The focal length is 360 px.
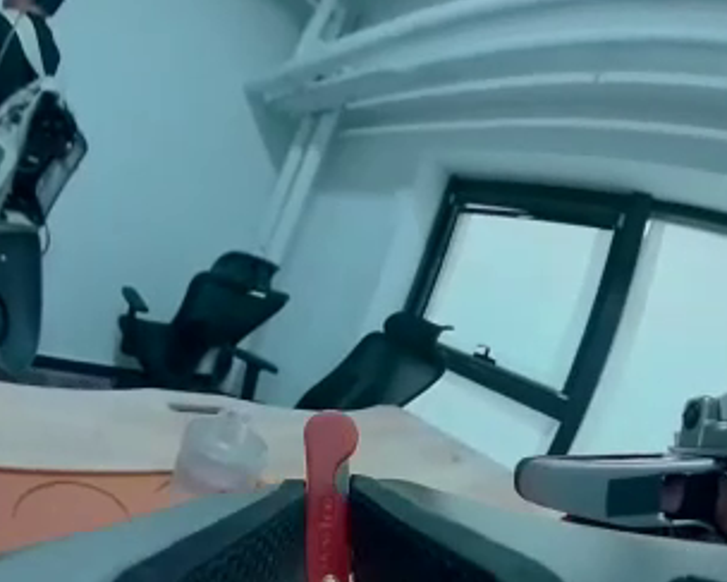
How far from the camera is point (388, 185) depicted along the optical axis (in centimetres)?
183.3

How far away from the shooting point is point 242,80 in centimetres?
199.7

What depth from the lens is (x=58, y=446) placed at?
306mm

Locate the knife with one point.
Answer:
[324,465]

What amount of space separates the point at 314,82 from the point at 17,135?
1570 millimetres

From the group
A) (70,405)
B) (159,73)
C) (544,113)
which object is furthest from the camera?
(159,73)

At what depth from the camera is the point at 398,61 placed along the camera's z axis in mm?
1471

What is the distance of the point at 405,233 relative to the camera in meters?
1.753

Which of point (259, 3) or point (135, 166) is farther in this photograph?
point (259, 3)

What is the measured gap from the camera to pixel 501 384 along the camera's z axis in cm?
150.7

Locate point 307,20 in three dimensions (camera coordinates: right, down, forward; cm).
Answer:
(-34.3, -190.9, 219.4)

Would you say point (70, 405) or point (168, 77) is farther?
point (168, 77)

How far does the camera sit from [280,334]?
2.068 meters

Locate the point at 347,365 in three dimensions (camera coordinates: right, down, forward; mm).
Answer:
(-64, 322, 1547)

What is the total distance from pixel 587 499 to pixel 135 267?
2.166m

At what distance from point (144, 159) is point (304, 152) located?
35.55 inches

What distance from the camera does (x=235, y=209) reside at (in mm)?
2174

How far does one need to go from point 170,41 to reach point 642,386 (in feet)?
9.089
